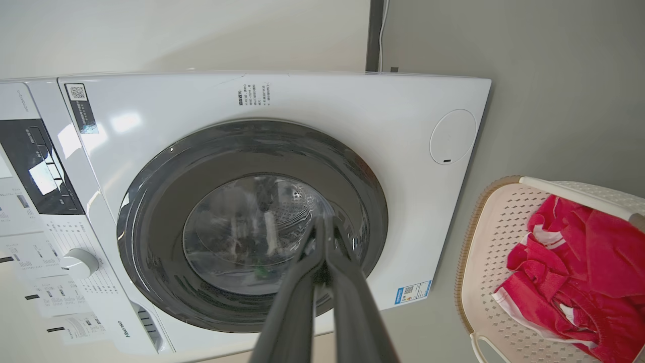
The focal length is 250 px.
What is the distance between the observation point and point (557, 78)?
13.80 inches

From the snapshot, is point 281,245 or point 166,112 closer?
point 166,112

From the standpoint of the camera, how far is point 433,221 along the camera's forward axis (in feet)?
1.780

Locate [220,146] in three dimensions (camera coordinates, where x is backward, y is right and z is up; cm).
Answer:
(-38.1, -15.5, 8.5)

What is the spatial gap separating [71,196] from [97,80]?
0.192m

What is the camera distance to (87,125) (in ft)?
1.141

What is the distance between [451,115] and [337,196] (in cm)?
25.1

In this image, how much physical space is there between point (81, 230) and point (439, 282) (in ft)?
2.556

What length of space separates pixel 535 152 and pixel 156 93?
586mm

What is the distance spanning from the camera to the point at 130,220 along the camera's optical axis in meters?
0.373

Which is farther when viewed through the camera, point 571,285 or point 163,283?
point 163,283

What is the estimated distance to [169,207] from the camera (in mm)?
392

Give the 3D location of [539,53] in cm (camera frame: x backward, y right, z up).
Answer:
(-37.3, 33.9, 23.3)

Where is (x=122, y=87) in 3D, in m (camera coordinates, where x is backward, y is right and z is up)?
(-0.339, -0.278, 0.160)

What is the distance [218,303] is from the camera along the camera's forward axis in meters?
0.527

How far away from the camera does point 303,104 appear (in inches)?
15.71

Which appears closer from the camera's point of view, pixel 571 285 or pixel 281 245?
pixel 571 285

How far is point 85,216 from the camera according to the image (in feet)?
1.323

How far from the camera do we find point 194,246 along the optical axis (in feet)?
1.556

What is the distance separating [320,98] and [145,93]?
252mm

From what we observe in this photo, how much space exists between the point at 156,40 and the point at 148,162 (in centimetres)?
40.7
